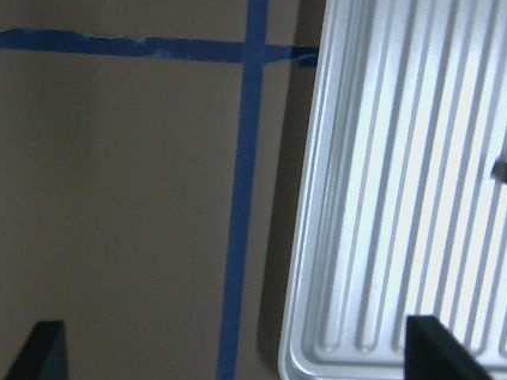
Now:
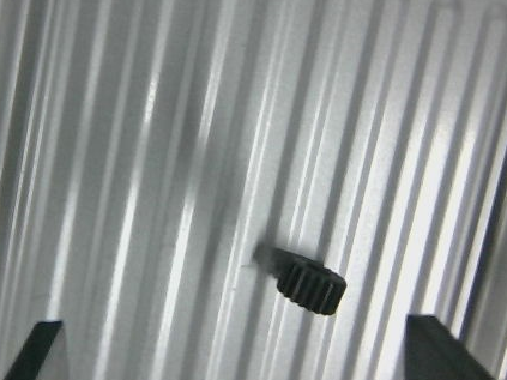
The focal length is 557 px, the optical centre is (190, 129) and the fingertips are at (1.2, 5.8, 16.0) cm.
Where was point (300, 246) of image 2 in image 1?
out of view
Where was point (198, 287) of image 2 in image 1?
[454, 192]
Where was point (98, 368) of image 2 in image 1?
[389, 253]
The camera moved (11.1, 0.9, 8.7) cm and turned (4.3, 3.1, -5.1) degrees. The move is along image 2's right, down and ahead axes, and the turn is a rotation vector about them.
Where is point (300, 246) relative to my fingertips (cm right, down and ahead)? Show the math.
In image 1: out of view, so can't triangulate
Estimated depth ≈ 19.9 cm
Right of the camera = (x - centre x) * depth / focal length = (300 - 190) * 19.9 / 557 = 3.9 cm
Down from the camera = (y - centre y) * depth / focal length = (246 - 129) * 19.9 / 557 = 4.2 cm
From the fingertips = (right, down, depth) - fingertips = (3.9, 4.2, 19.9) - (1.2, 5.8, 16.0) = (2.7, -1.6, 3.9) cm
Would the fingertips close on that exact spot? no
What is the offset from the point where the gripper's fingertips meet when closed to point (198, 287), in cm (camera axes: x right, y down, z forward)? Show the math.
In image 1: (454, 192)
Lens distortion: small
Corrected for the turn = (454, 192) rotated by (-4.3, -3.1, 5.1) degrees = (413, 255)
Parallax in x = 413 - 198 = 215 px
Pixels from centre = 413 - 190 = 223 px
Depth = (focal length * move right - pixels from centre * move ahead) / parallax = (557 * 11.1 - 223 * 8.7) / 215 = (6182.7 - 1940.1) / 215 = 4242.6 / 215 = 19.7 cm
Right of the camera = (x - centre x) * depth / focal length = (198 - 190) * 19.7 / 557 = 0.3 cm
Down from the camera = (y - centre y) * depth / focal length = (287 - 129) * 19.7 / 557 = 5.6 cm
From the fingertips = (right, down, depth) - fingertips = (0.3, 5.6, 19.7) - (1.2, 5.8, 16.0) = (-0.9, -0.2, 3.7) cm
Would the fingertips close on that exact spot? no
